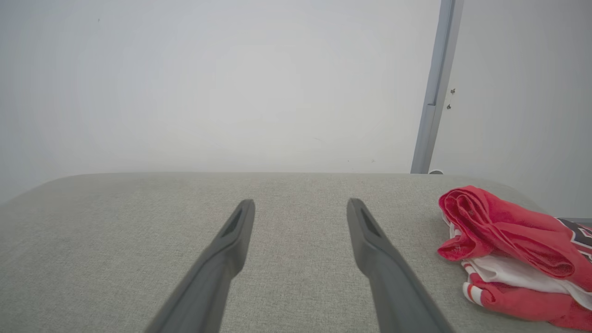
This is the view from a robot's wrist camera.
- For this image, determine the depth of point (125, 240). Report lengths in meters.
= 0.319
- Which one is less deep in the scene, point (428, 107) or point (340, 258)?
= point (340, 258)
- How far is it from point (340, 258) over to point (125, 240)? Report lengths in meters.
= 0.300
